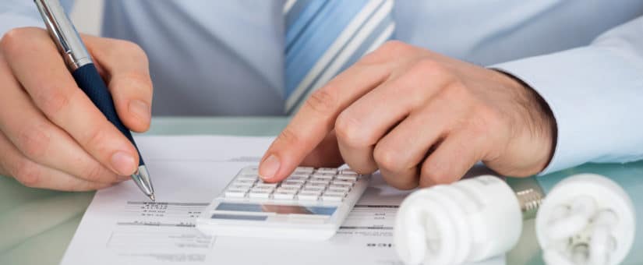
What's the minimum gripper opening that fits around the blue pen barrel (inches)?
0.4 in
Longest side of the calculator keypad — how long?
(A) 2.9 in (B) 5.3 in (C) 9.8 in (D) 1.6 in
A
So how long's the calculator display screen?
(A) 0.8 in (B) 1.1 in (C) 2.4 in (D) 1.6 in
C
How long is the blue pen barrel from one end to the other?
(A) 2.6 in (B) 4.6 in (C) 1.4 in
A
